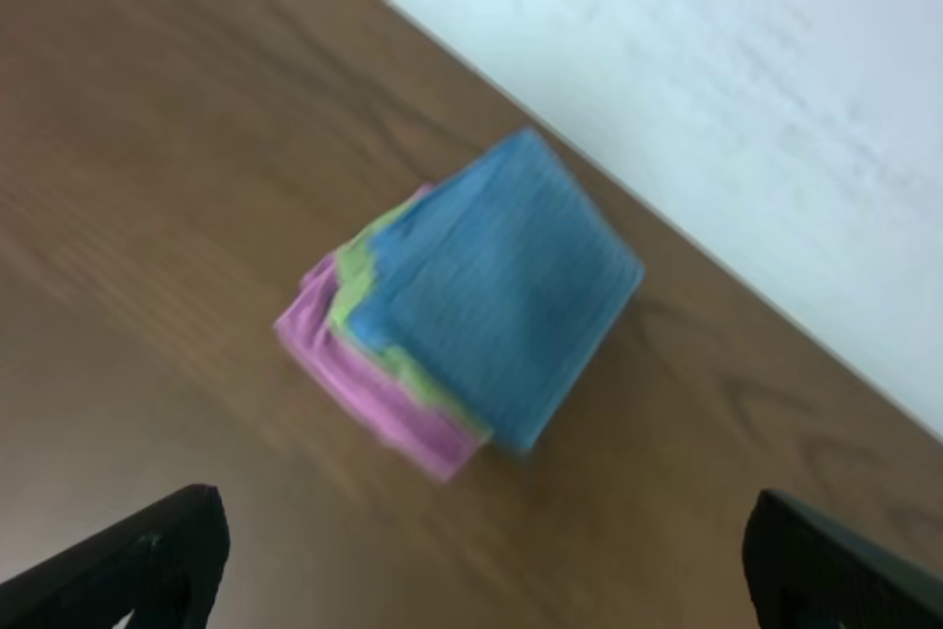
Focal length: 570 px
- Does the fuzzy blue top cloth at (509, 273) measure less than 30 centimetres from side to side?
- Yep.
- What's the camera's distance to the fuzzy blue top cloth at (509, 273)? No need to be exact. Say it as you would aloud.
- Thirty-one centimetres.
